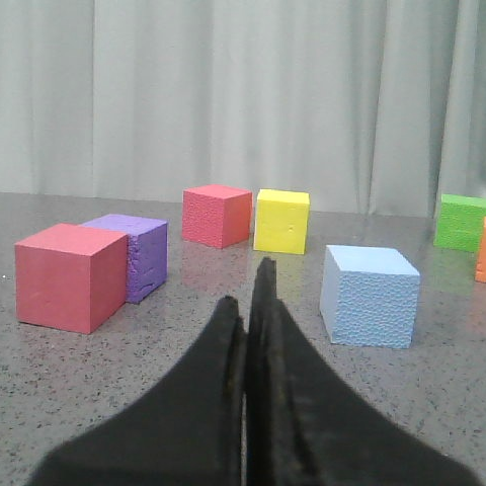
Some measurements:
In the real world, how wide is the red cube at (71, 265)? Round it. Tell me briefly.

Approximately 8 cm.

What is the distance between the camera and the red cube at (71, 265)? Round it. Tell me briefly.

Roughly 35 cm.

